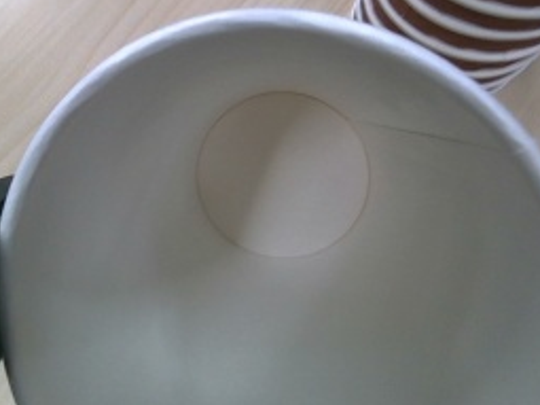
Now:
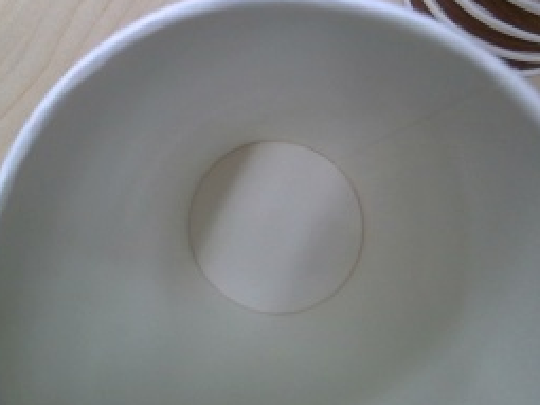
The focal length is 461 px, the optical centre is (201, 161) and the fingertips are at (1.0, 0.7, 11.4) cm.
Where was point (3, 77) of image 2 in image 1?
[34, 98]
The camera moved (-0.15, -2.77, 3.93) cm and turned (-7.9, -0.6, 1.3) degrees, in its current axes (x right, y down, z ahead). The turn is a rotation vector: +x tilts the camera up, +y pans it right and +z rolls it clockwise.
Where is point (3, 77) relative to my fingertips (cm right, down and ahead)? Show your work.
Match in image 1: (34, 98)
Lens distortion: small
Corrected for the turn = (34, 98) rotated by (7.9, 0.6, -1.3) degrees = (33, 36)
Parallax in y = 36 - 77 = -41 px
Pixels from centre = 36 - 161 = -125 px
Depth = (focal length * move down - pixels from centre * move ahead) / parallax = (461 * (-2.77) - (-125) * 3.93) / (-41) = (-1276.97 - (-491.25)) / (-41) = -785.72 / (-41) = 19.2 cm
Right of the camera = (x - centre x) * depth / focal length = (3 - 201) * 19.2 / 461 = -8.2 cm
Down from the camera = (y - centre y) * depth / focal length = (77 - 161) * 19.2 / 461 = -3.5 cm
From the fingertips = (right, down, depth) - fingertips = (-8.2, -3.5, 19.2) - (1.0, 0.7, 11.4) = (-9.2, -4.2, 7.8) cm
Between the fingers? no
